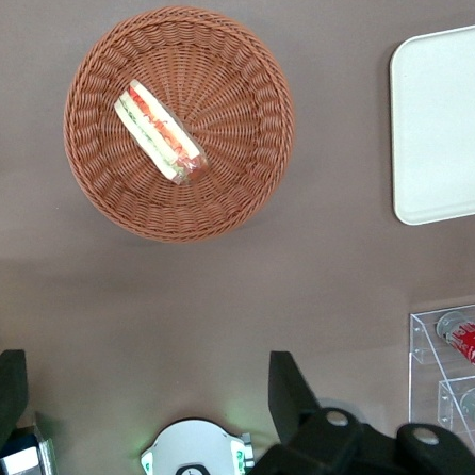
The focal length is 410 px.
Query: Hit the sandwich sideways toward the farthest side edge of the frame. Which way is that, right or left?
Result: Right.
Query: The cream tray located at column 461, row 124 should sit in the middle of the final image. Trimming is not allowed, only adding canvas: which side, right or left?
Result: Right.
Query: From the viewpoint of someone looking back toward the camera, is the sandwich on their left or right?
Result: Right.
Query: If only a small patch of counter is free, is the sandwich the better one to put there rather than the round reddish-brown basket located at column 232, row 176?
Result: Yes.
